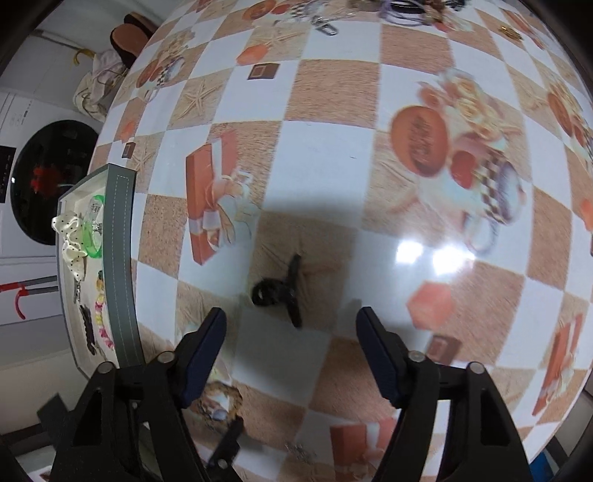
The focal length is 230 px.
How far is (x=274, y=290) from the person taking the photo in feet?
0.42

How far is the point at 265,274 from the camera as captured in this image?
14.7 centimetres

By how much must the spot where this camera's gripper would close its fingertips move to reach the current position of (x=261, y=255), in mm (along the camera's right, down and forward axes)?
(-20, -35, 18)

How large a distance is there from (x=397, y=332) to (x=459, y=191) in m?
0.09

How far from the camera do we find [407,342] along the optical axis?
11.9cm

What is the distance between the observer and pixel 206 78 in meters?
0.16

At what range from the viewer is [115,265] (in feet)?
0.56

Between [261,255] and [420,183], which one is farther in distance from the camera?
[261,255]

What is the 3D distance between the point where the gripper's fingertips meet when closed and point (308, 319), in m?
0.01

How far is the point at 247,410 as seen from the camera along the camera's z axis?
15.5 cm

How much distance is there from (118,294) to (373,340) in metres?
0.22

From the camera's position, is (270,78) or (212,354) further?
(270,78)

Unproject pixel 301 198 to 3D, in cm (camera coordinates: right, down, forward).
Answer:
(0.7, -3.3, 13.8)

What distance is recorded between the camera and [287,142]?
5.51 inches

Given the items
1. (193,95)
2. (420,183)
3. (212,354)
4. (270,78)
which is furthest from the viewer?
(193,95)

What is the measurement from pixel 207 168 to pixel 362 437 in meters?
0.24

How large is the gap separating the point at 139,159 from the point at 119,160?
0.05 m

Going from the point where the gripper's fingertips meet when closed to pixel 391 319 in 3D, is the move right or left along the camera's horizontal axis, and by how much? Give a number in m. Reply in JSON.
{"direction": "right", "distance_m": 0.059}

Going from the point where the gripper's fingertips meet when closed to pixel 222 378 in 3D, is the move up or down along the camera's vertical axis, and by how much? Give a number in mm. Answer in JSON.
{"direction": "down", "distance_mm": 66}

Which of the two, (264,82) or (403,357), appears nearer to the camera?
(403,357)

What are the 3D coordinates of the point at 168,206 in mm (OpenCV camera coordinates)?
(-105, -40, 174)

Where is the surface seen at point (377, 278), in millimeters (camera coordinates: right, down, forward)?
(51, 15, 125)

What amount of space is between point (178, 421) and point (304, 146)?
15.3 centimetres

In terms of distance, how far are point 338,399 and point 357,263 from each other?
95 millimetres

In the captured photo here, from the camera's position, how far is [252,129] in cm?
14.8

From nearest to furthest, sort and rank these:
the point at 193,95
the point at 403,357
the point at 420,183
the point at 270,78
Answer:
the point at 403,357 < the point at 420,183 < the point at 270,78 < the point at 193,95

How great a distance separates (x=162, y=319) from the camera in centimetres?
18.0
